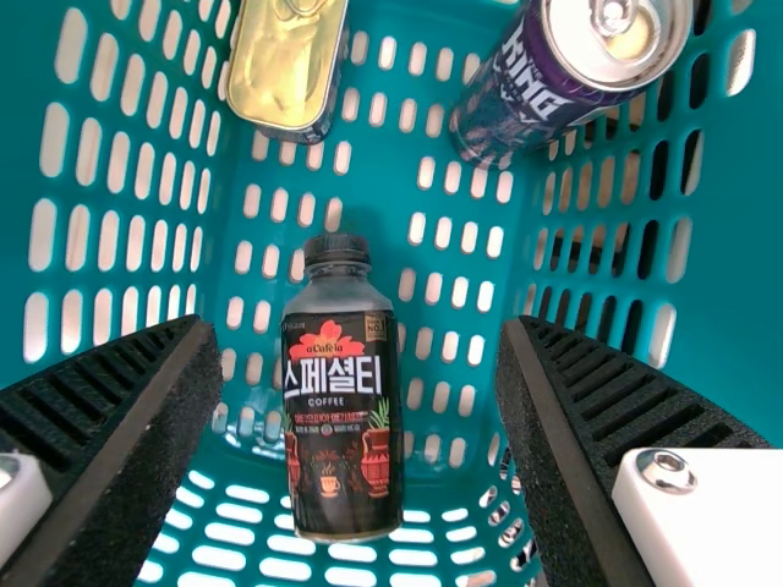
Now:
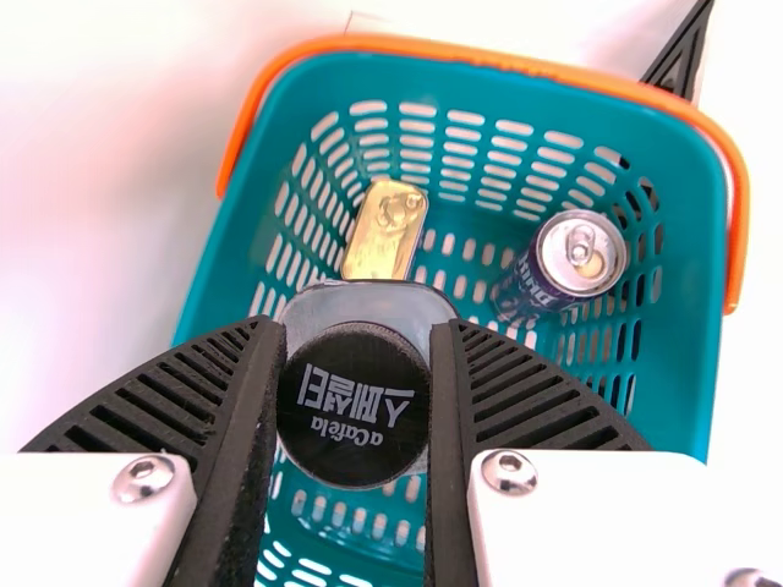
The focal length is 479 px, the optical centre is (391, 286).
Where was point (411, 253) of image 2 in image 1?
[332, 63]
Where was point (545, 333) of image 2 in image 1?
[524, 173]
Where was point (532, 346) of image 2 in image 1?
[507, 197]
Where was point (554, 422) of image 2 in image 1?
on the gripper
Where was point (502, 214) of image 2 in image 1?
[462, 2]
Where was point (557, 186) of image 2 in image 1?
out of view
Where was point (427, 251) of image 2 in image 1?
[357, 64]
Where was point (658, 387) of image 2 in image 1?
[747, 231]
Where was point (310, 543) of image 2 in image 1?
[239, 463]
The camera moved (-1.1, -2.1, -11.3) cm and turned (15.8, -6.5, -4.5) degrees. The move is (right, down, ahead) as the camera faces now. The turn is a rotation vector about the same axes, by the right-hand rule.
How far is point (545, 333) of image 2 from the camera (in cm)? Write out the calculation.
In image 1: (524, 173)
Lens distortion: small
Corrected for the turn = (524, 173) rotated by (-15.8, 6.5, 4.5) degrees = (584, 318)
Disparity in x = 584 - 545 = 39 px
Pixels from centre = 584 - 391 = 193 px
Depth = (focal length × move right - pixels from centre × move ahead) / disparity = (479 × (-1.1) - 193 × (-11.3)) / 39 = (-526.9 - (-2180.9)) / 39 = 1654 / 39 = 42.4 cm
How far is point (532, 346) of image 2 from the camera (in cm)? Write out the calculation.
In image 1: (507, 197)
Lens distortion: small
Corrected for the turn = (507, 197) rotated by (-15.8, 6.5, 4.5) degrees = (567, 341)
Disparity in x = 567 - 532 = 35 px
Pixels from centre = 567 - 391 = 176 px
Depth = (focal length × move right - pixels from centre × move ahead) / disparity = (479 × (-1.1) - 176 × (-11.3)) / 35 = (-526.9 - (-1988.8)) / 35 = 1461.9 / 35 = 41.8 cm
